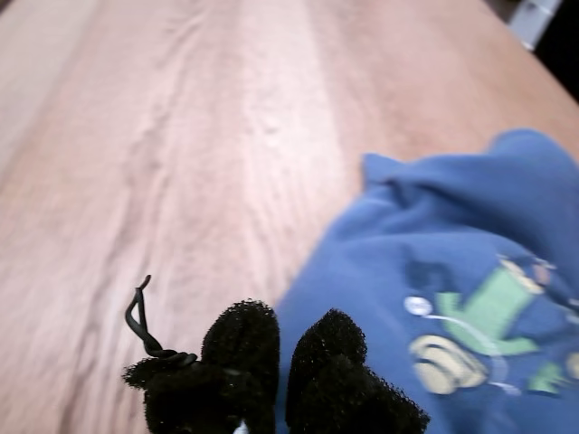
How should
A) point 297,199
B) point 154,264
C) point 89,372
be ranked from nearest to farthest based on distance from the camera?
point 89,372, point 154,264, point 297,199

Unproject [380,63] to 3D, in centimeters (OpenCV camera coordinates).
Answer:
(8.6, -14.6, 30.6)

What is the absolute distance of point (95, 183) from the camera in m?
0.170

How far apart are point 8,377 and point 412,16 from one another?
48.8 cm

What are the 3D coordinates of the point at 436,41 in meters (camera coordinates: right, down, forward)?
(0.166, -0.198, 0.362)

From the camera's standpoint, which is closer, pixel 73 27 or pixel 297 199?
pixel 297 199

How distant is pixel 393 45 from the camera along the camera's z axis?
334 mm

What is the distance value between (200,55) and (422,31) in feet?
0.883

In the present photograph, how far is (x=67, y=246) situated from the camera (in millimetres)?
148

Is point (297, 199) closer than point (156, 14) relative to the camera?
Yes

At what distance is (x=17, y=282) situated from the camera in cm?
13.5

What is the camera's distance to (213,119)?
0.708ft

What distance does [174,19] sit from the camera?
0.281 meters

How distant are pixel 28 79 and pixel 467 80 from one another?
0.372 metres

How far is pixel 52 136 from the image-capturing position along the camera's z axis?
18.2 centimetres

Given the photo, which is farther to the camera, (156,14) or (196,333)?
(156,14)

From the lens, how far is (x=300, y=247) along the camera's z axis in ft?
0.560

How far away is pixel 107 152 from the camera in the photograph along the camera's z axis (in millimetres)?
183

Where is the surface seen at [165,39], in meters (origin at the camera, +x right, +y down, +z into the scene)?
(-0.105, -0.145, 0.261)

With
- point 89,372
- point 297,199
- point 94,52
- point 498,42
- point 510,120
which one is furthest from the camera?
point 498,42

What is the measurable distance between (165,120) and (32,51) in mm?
118

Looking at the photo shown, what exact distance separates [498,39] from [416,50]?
0.521 feet

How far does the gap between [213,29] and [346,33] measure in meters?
0.138
